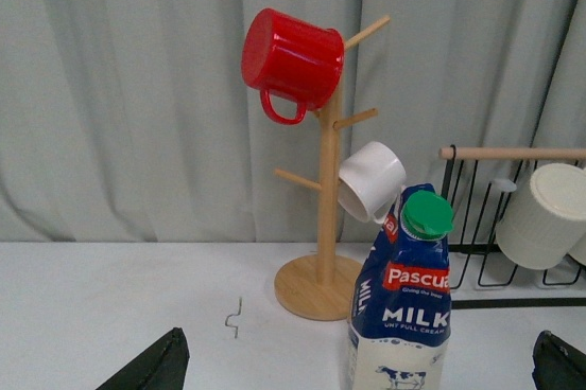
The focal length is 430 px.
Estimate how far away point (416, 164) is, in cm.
54.9
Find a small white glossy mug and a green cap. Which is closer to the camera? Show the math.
Small white glossy mug: pixel (551, 212), depth ≈ 41.2 cm
Green cap: pixel (426, 212), depth ≈ 26.5 cm
Depths: 26.5 < 41.2
Closer to the camera: green cap
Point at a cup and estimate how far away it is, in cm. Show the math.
Position in the image: (291, 57)
Edge pixels: (272, 119), (304, 21)
Span in the image = √((304 − 272)² + (119 − 21)²) = 103 px
Physical span ≈ 8.6 cm
Depth = focal length × physical span / span in the image = 430 × 8.6 / 103 = 35.9 cm
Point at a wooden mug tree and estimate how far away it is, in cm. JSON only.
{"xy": [315, 283], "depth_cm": 52.6}
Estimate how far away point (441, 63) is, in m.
0.475
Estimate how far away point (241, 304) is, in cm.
51.2
